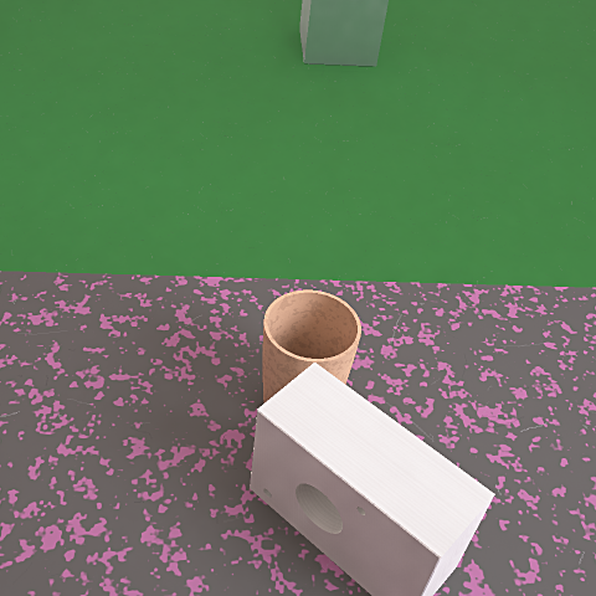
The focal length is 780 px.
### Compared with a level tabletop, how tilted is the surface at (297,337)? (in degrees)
86°

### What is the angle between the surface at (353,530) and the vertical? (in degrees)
0°

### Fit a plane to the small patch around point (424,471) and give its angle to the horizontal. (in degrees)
0°

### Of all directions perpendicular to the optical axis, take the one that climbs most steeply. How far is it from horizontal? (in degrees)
45°

